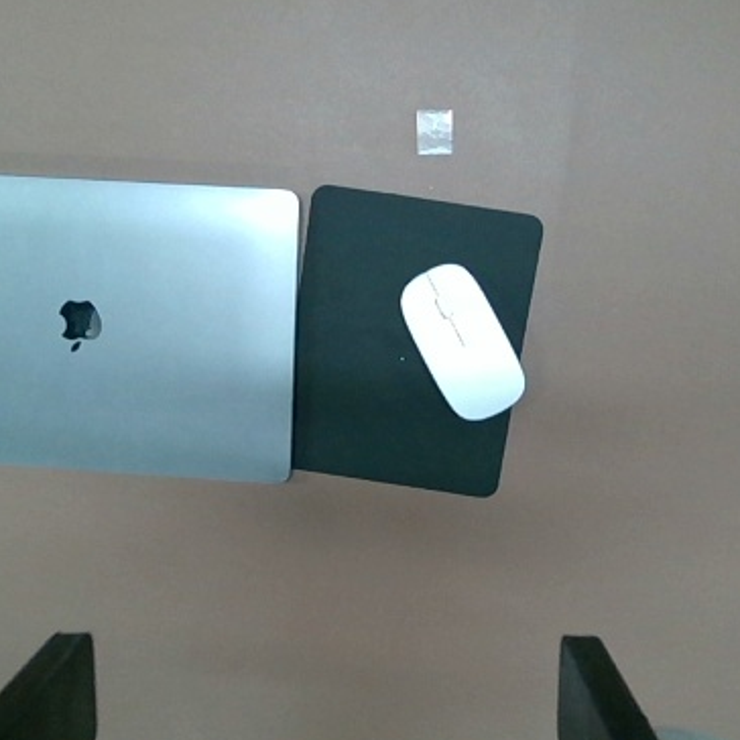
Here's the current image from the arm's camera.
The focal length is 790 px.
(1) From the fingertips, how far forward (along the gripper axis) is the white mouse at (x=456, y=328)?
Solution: about 38.0 centimetres
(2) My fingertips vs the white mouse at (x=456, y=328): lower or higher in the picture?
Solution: lower
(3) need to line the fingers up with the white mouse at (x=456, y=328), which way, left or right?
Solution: right
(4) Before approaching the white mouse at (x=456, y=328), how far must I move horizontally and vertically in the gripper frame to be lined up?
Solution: 6.3 centimetres right, then 4.8 centimetres up
